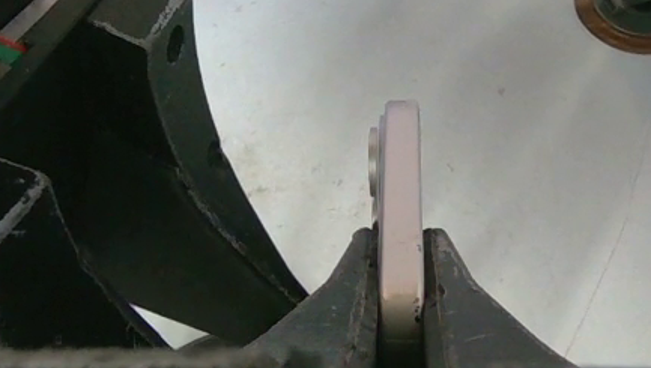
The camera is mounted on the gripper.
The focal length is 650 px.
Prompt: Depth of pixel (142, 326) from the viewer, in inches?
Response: Somewhere near 5.2 inches.

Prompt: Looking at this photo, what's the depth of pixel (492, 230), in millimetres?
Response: Close to 412 millimetres.

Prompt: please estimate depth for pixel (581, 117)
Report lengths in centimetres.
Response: 45.1 centimetres.

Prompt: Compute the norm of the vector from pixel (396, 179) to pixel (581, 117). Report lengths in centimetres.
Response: Estimated: 37.4 centimetres.

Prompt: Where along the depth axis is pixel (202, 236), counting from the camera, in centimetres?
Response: I'd estimate 14.9 centimetres.

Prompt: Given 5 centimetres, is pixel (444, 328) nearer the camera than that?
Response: no

